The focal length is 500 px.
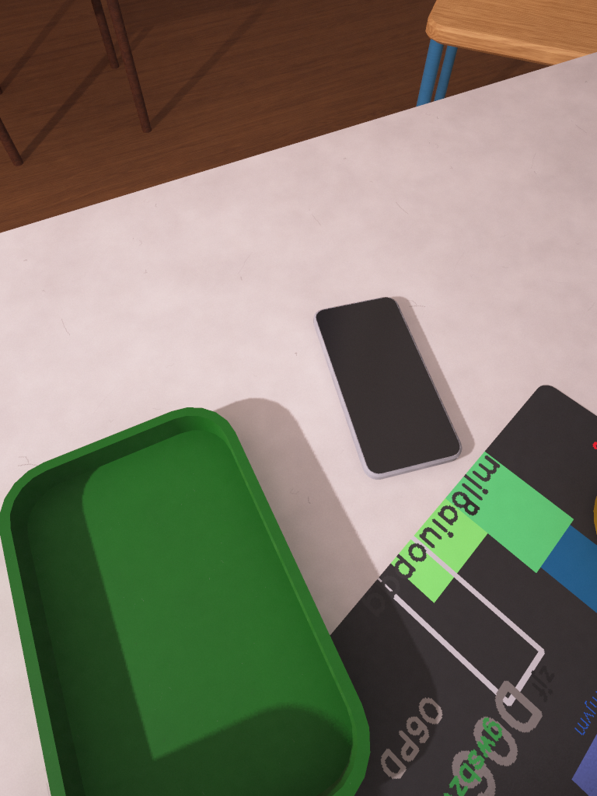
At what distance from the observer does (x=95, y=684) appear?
11.19 inches

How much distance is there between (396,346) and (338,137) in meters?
0.277

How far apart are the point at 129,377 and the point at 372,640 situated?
0.828ft

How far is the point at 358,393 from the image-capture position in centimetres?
37.2

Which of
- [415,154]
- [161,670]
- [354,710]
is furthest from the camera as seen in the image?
[415,154]

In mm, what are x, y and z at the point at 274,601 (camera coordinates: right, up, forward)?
(-14, -124, 306)

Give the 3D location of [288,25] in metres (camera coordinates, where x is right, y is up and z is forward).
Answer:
(-0.038, 1.358, 1.831)

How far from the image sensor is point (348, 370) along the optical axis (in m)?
0.382

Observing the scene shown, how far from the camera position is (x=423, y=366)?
38.4cm

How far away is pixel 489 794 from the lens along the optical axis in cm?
26.4

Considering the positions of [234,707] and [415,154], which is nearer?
[234,707]

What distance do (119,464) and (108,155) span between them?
55.55 inches

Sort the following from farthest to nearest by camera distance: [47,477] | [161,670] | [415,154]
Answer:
1. [415,154]
2. [47,477]
3. [161,670]

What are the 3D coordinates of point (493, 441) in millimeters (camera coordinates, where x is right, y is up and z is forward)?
(141, -31, 363)

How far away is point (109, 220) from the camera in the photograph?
1.542 ft

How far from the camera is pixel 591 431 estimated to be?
0.367 m

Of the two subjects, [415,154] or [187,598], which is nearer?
[187,598]

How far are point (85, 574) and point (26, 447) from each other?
0.106 metres

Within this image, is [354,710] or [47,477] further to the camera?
[47,477]

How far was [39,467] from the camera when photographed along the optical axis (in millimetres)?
323

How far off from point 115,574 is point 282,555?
0.352 ft

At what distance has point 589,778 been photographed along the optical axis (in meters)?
0.268

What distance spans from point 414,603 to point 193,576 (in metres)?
0.138
